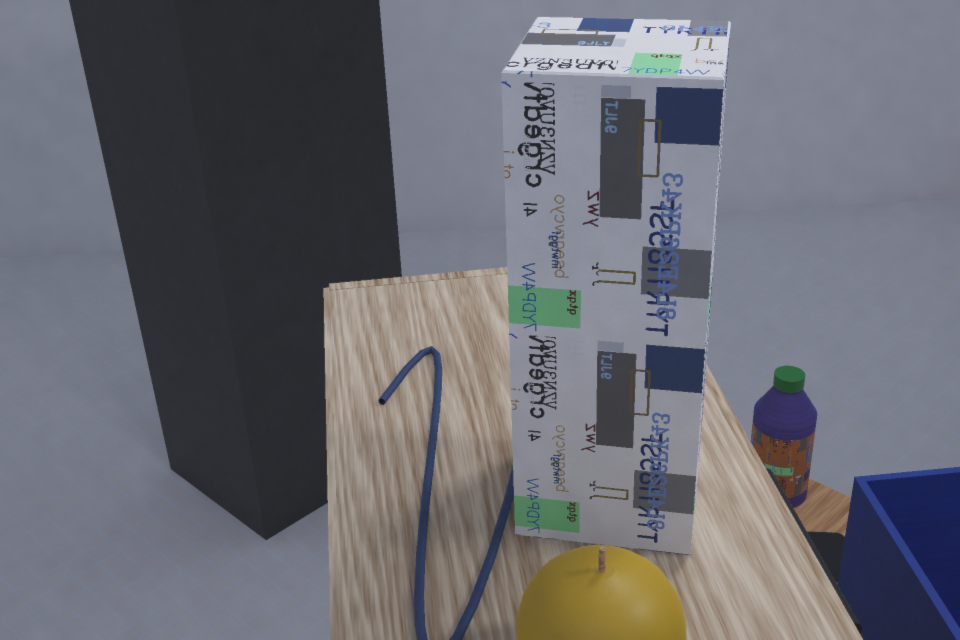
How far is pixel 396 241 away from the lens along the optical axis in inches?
98.91

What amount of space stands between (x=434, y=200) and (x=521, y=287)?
11.189 feet

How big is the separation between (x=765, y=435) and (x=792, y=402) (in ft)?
0.145

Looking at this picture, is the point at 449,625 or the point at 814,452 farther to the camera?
the point at 814,452

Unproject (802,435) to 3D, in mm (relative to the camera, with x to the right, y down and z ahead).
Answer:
(320, 115, 1133)

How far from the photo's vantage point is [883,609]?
0.836 metres

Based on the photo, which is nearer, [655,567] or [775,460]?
[655,567]

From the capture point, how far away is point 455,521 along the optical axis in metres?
0.517

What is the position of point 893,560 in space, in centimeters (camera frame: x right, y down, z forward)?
(29.4, 17.1, 81.1)

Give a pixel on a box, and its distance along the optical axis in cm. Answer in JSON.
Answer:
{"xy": [611, 272], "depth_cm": 43.1}

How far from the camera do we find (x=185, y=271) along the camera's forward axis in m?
2.297

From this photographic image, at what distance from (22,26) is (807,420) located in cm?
305.3

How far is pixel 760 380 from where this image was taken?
3010 mm

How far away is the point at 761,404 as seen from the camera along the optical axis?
45.21 inches

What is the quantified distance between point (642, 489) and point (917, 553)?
1.724 ft

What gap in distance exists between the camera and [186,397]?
2.535 m

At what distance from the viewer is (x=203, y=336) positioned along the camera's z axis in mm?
2353

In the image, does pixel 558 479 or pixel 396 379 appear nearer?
pixel 558 479
